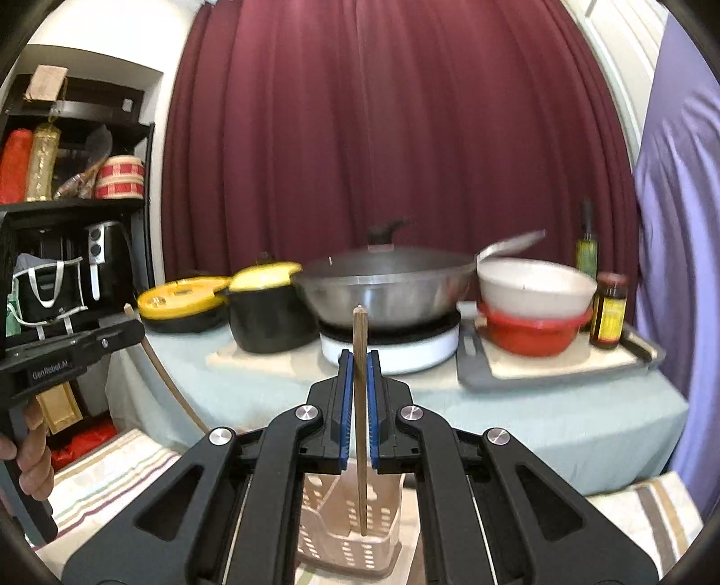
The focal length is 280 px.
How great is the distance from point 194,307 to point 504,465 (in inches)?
28.20

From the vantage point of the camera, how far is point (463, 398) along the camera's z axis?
1.174 feet

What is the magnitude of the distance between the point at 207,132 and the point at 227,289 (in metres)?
0.855

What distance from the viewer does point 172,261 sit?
1002 mm

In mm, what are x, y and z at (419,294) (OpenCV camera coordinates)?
(78, 5, 363)

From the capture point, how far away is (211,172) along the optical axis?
0.945 metres

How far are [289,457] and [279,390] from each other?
41.7 centimetres

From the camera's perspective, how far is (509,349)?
1.329 ft

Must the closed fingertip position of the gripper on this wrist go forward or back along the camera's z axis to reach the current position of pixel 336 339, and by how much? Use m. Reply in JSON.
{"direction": "forward", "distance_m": 0.293}

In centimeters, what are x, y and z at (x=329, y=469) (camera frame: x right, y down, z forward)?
(-0.9, 5.1, 6.7)

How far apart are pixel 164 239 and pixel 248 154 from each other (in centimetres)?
52.5

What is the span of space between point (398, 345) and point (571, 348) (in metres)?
0.320

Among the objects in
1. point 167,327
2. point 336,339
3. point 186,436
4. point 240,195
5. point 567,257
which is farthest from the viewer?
point 240,195

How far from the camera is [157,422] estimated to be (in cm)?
52.4

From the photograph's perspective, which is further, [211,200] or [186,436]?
[211,200]

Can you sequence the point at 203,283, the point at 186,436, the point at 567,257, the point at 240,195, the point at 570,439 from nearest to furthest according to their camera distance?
the point at 570,439 → the point at 186,436 → the point at 567,257 → the point at 203,283 → the point at 240,195

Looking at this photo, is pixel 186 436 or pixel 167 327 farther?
pixel 167 327

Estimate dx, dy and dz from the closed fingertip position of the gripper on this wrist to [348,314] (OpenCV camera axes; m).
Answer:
(-0.019, -0.003, 0.264)

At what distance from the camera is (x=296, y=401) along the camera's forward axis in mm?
418

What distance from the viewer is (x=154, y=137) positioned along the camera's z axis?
2.729 feet

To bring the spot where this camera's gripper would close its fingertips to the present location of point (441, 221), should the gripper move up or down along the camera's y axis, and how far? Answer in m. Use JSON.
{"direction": "up", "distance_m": 0.237}

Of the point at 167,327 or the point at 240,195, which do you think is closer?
the point at 167,327

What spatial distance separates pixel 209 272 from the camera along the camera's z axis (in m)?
1.037

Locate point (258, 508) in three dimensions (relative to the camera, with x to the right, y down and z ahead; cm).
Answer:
(-2.2, 4.7, 4.3)

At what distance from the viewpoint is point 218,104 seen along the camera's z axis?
34.78 inches

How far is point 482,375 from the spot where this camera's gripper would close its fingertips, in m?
0.313

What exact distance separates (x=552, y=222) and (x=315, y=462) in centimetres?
86.2
